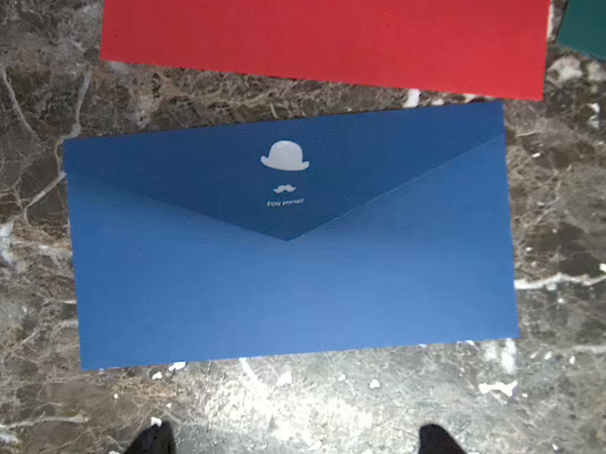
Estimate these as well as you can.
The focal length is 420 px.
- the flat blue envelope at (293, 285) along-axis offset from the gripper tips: 4.2 inches.
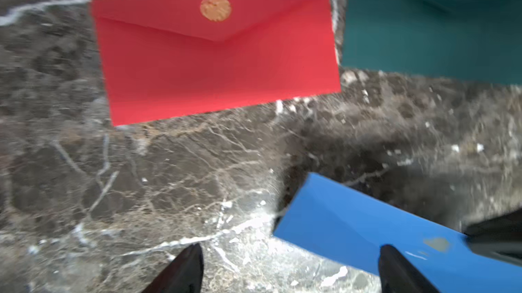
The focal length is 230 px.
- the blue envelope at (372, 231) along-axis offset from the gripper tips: 2.6 inches.
